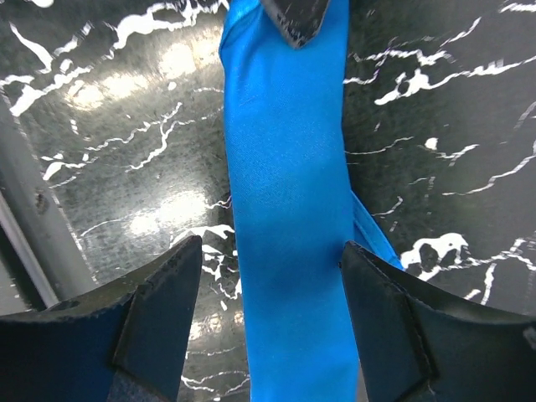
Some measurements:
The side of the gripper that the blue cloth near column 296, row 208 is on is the right.
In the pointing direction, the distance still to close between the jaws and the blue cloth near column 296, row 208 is 1.3 centimeters.
